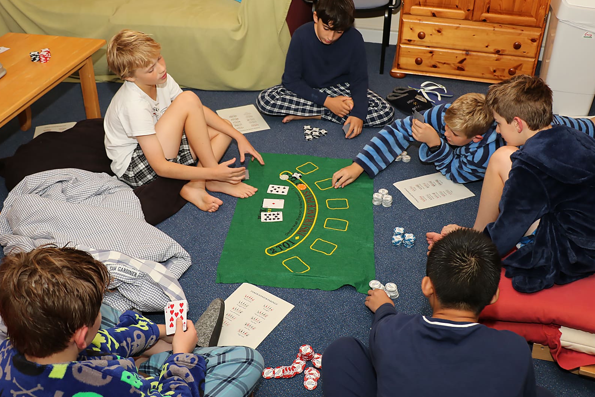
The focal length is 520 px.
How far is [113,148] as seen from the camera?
2501mm

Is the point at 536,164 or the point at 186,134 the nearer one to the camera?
the point at 536,164

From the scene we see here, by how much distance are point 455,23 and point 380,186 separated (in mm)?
1542

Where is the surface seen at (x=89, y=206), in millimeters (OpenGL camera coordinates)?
(-912, -36, -2304)

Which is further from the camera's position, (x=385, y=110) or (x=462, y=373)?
(x=385, y=110)

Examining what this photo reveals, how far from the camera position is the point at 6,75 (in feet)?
8.75

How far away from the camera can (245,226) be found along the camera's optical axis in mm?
2481

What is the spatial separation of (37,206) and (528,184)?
1972 millimetres

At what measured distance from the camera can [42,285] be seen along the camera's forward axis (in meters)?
1.17

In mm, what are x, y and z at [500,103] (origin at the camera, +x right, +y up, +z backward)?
(801, 374, -2064)

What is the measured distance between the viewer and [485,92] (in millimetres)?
3543

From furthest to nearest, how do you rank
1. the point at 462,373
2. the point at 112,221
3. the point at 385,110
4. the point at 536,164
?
the point at 385,110 → the point at 112,221 → the point at 536,164 → the point at 462,373

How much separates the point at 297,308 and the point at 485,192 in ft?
3.00

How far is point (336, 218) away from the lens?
2523 millimetres

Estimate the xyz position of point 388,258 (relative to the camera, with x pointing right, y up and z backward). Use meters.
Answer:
(0.40, -0.26, -2.31)

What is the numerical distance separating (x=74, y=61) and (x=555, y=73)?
281 cm

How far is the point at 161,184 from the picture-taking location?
2.54m

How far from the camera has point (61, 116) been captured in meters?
3.36

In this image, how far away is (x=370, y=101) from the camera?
128 inches

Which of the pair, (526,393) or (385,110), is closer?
(526,393)

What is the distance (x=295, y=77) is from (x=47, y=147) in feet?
4.73

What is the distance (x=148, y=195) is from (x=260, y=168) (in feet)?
2.11

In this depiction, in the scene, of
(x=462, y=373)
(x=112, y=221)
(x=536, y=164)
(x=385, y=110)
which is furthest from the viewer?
(x=385, y=110)
